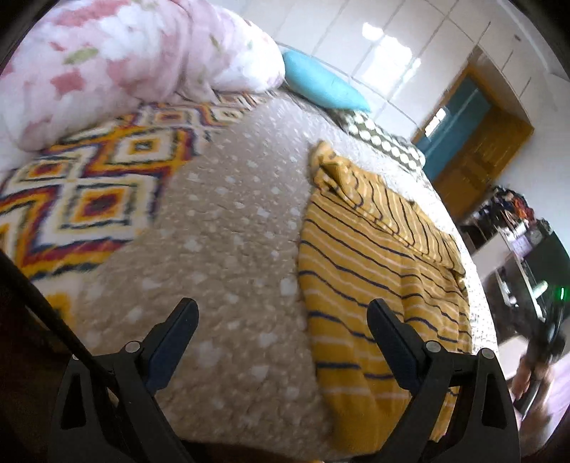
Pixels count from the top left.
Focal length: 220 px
Can you tell if the point at column 209, row 359 is closer to the camera than the point at column 265, row 244?
a) Yes
b) No
Answer: a)
Is it the point at column 322, row 383 or the point at column 361, row 313 that's farther from the camera?
a) the point at column 361, row 313
b) the point at column 322, row 383
Answer: a)
Find the depth of the point at column 117, row 148.
a) 0.37 m
b) 0.08 m
c) 0.22 m
d) 0.13 m
Answer: c)
Determine whether the point at column 342, row 224 is positioned at a distance of less than 0.7 m from the camera.
a) Yes
b) No
Answer: a)
The point at column 140, row 196 — depth?
a) 0.20 m
b) 0.32 m
Answer: a)
Give the 3D distance separating the point at column 117, row 148 and the point at column 265, row 244.
a) 0.49 m
b) 0.25 m
Answer: b)
